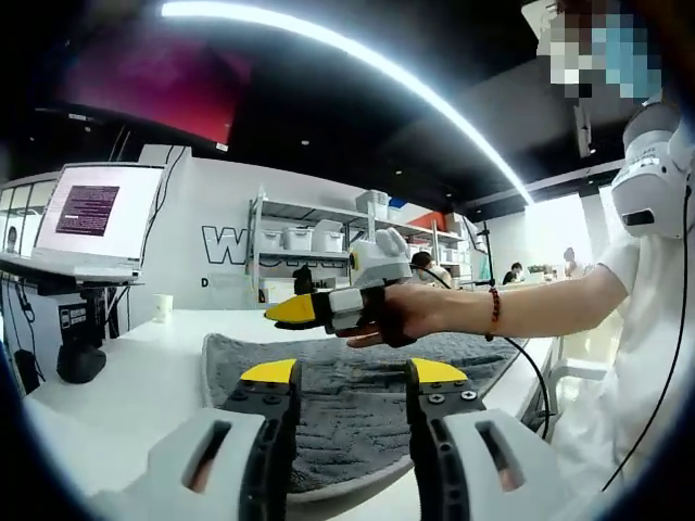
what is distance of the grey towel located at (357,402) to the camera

17.8 centimetres.

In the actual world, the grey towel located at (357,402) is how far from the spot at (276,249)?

231.1 centimetres.

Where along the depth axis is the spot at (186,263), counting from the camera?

219.8 centimetres.

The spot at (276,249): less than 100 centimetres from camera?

No.

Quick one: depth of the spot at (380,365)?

27.9 centimetres.

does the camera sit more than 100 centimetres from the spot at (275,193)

Yes.

